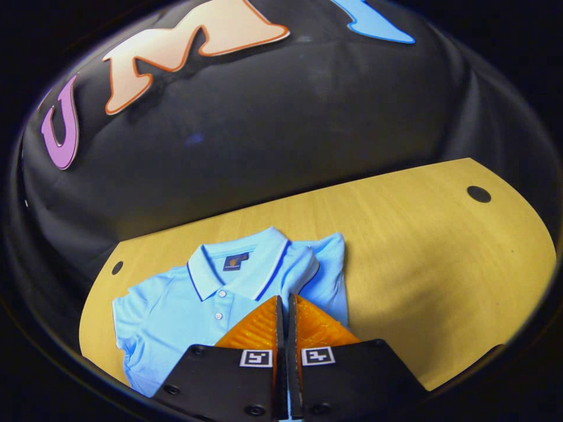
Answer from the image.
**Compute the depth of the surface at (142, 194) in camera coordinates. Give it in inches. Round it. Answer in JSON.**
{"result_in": 13}

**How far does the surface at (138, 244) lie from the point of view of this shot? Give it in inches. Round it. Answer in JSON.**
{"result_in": 16}

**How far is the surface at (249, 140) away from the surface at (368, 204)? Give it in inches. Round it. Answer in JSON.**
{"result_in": 9}

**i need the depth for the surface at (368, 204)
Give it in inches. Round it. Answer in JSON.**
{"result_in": 11}

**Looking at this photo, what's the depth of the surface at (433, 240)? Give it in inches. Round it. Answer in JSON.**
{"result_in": 7}

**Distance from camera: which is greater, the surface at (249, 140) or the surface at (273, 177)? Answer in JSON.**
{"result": "surface at (273, 177)"}

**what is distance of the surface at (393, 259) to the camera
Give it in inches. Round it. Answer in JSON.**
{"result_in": 8}

